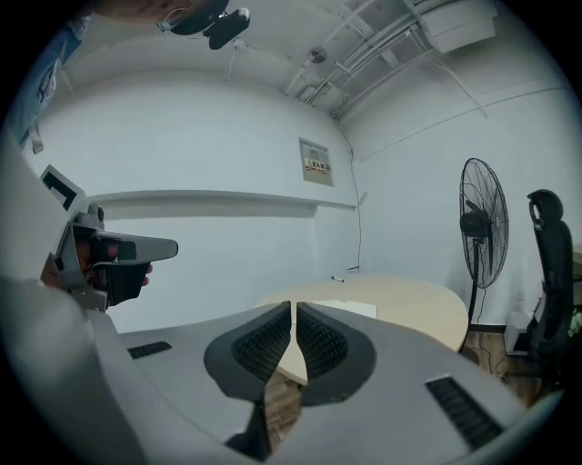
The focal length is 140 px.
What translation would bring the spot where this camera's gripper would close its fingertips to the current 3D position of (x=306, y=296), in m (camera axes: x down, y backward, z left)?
(0.339, -0.648, -0.083)

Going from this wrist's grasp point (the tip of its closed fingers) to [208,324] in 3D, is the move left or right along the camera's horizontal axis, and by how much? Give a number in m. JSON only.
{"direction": "left", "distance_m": 0.044}

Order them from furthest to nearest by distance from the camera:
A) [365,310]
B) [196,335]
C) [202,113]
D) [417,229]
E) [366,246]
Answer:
[366,246] > [417,229] > [202,113] > [365,310] > [196,335]

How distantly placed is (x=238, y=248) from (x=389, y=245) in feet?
5.706

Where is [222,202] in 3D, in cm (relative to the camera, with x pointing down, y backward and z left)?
(-23.3, -110.9, 62.5)

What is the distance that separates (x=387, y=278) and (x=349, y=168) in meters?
1.643

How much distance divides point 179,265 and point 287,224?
1.047m

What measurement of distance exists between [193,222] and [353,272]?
6.142 feet

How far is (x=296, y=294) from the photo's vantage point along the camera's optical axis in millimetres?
792

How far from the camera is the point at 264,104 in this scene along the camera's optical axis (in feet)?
4.178

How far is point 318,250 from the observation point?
156.0 centimetres

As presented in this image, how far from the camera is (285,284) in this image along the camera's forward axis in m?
1.322

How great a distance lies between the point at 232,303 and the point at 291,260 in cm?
69.4

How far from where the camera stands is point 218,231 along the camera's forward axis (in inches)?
42.23

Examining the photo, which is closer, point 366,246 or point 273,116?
point 273,116

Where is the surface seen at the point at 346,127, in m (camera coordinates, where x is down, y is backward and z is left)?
(-1.751, -1.952, -0.890)

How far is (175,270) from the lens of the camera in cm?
85.7

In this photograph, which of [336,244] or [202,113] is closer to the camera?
[202,113]

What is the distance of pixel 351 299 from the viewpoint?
0.638 m

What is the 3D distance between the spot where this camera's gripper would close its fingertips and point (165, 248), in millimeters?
170

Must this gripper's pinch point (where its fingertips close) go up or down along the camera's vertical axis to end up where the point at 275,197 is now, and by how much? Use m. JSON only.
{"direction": "up", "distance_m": 0.355}

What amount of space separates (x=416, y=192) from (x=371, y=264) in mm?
1091

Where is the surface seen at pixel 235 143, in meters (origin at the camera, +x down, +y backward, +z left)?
(-0.774, -1.068, 0.522)

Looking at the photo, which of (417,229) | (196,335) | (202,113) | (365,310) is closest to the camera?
(196,335)

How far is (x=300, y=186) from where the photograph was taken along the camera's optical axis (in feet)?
4.466

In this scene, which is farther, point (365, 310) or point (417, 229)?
point (417, 229)

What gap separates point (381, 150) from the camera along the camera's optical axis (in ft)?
5.043
